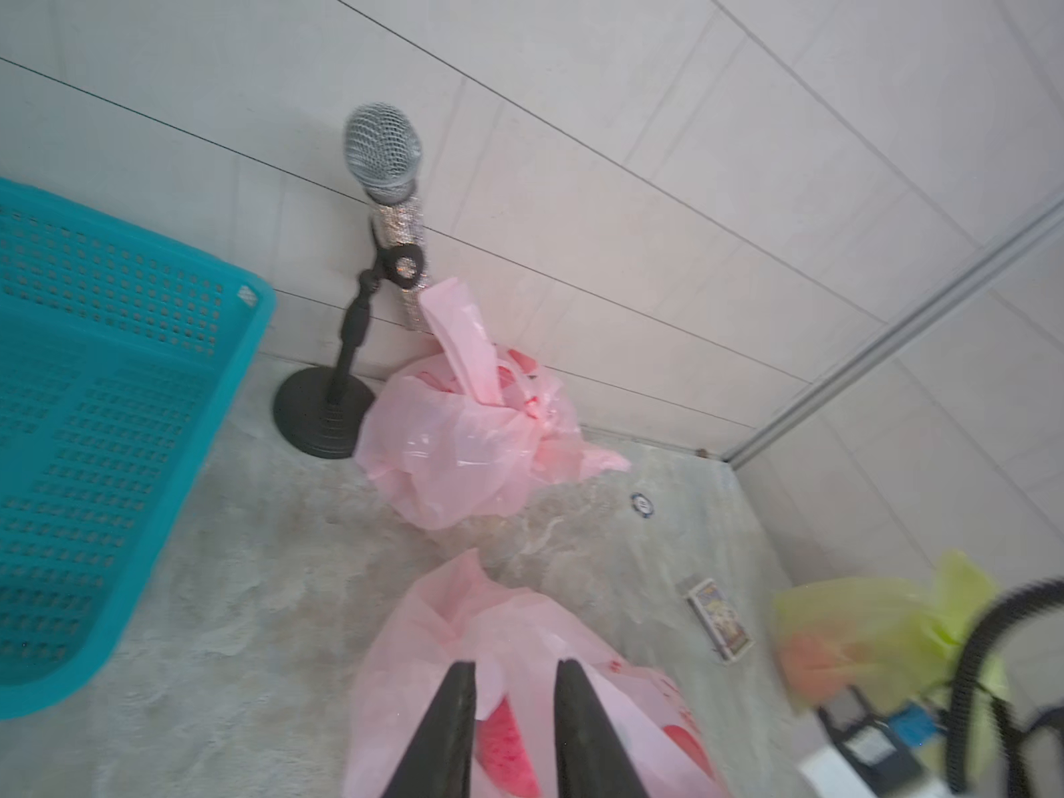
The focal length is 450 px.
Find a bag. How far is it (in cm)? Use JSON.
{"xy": [470, 430], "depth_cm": 42.3}
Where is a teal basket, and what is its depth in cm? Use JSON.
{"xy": [78, 335], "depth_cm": 41.2}
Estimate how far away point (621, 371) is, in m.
0.667
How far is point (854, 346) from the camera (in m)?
0.713
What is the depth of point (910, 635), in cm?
49.8
